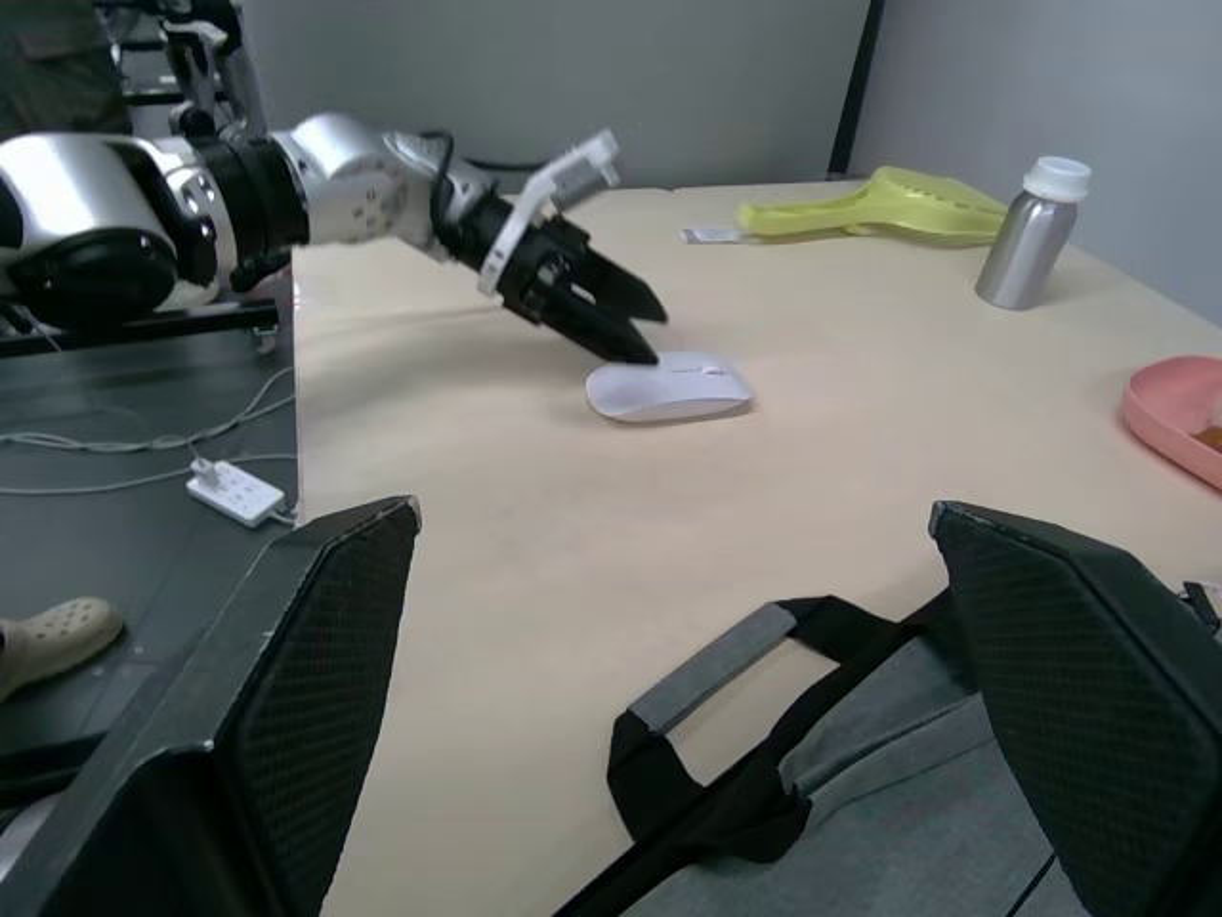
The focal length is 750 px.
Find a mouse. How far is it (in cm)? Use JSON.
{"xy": [690, 386], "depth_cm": 47.9}
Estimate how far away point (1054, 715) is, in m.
0.076
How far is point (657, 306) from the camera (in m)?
0.517
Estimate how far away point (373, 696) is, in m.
0.084
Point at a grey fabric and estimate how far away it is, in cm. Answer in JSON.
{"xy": [745, 644], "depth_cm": 32.8}
